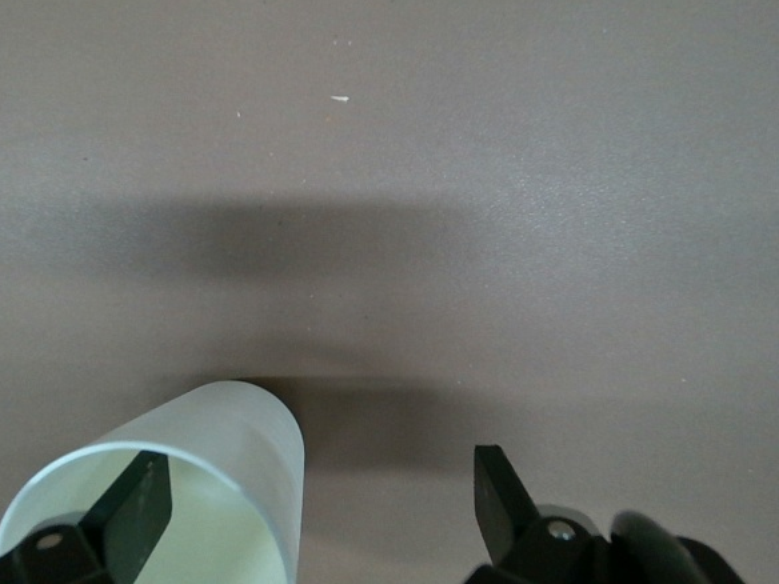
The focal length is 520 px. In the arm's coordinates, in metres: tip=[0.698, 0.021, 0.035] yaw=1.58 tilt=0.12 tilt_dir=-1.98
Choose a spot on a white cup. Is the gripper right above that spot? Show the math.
White cup: pixel (228, 438)
Going straight down, the gripper lands at: (321, 453)
Gap right in the picture ≈ -0.022 m
Gap up in the picture ≈ 0.014 m
Picture right, in the arm's axes = (cos(yaw), sin(yaw)) = (cos(1.58), sin(1.58)) = (-0.009, 1.000)
Picture up, in the arm's axes = (-sin(yaw), cos(yaw)) = (-1.000, -0.009)
Move = gap right · picture right + gap up · picture up = -0.022 · (-0.009, 1.000) + 0.014 · (-1.000, -0.009) = (-0.014, -0.022) m
New position = tip + move = (0.698, 0.021) + (-0.014, -0.022) = (0.684, -0.001) m
Length of the move = √((-0.014)² + (-0.022)²) = 0.026 m
Lined up (within 0.02 m)? 0.026 ≥ 0.02, so no
